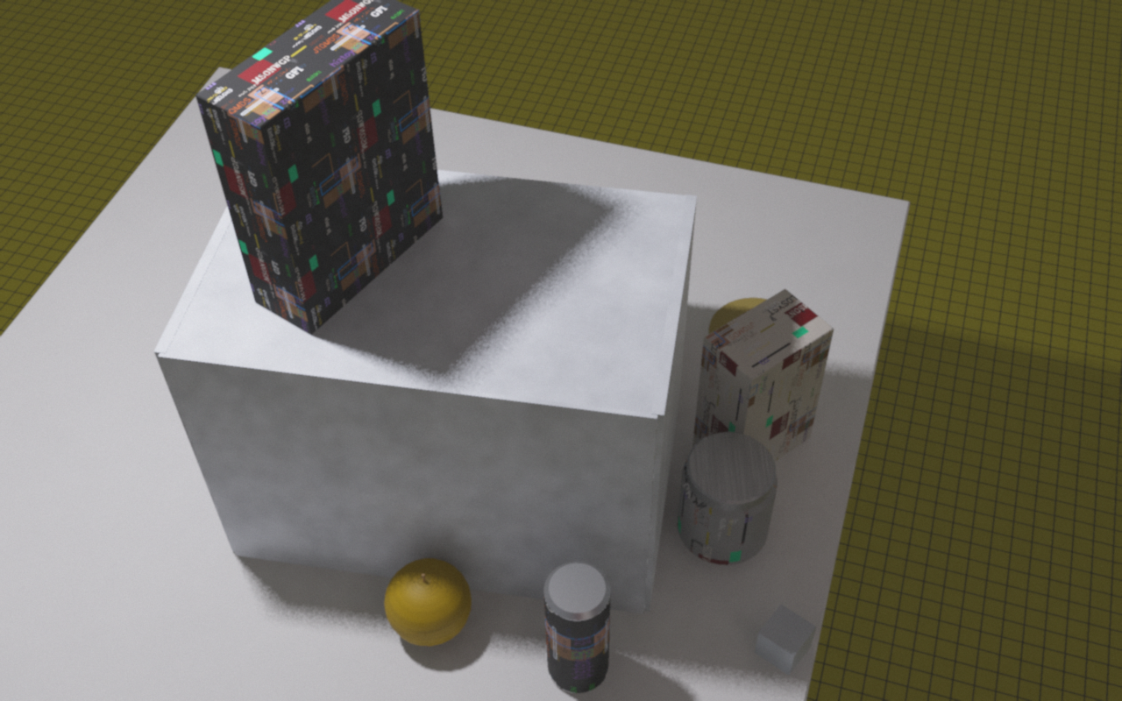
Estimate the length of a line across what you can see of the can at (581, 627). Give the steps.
Real span ≈ 5.1 cm
Edge pixels: (545, 627), (609, 627)
Span in the image = 609 − 545 = 64 px
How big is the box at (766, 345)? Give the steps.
Real span ≈ 13.1 cm
Edge pixels: (750, 435), (776, 294)
Span in the image = √((776 − 750)² + (435 − 294)²) = 143 px
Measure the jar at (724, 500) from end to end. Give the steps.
Real span ≈ 12.1 cm
Edge pixels: (713, 562), (738, 433)
Span in the image = √((738 − 713)² + (562 − 433)²) = 131 px
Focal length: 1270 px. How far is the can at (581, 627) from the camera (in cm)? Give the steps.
Distance from the camera = focal length × real span / span in the image = 1270 × 5.1 / 64 = 101.2 cm
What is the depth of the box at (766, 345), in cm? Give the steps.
Distance from the camera = focal length × real span / span in the image = 1270 × 13.1 / 143 = 116.3 cm
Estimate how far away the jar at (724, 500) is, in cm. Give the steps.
Distance from the camera = focal length × real span / span in the image = 1270 × 12.1 / 131 = 117.3 cm
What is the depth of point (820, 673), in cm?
177.2
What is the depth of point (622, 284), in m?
1.011
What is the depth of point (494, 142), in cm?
156.8
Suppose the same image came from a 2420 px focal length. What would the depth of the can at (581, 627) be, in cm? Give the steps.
Distance from the camera = focal length × real span / span in the image = 2420 × 5.1 / 64 = 192.8 cm
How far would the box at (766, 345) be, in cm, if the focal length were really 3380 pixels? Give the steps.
Distance from the camera = focal length × real span / span in the image = 3380 × 13.1 / 143 = 309.6 cm
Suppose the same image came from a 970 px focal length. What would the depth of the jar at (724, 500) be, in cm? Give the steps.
Distance from the camera = focal length × real span / span in the image = 970 × 12.1 / 131 = 89.6 cm
